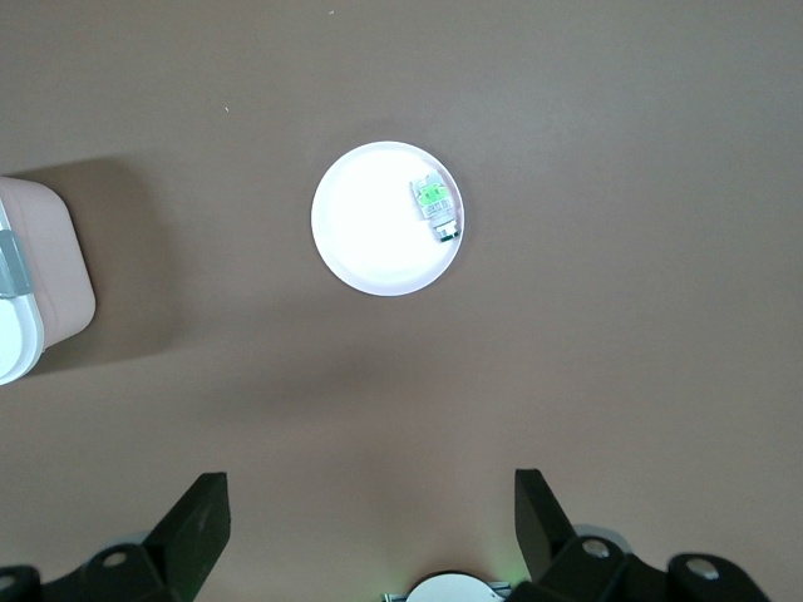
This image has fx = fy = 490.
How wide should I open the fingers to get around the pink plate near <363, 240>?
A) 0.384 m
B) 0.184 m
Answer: B
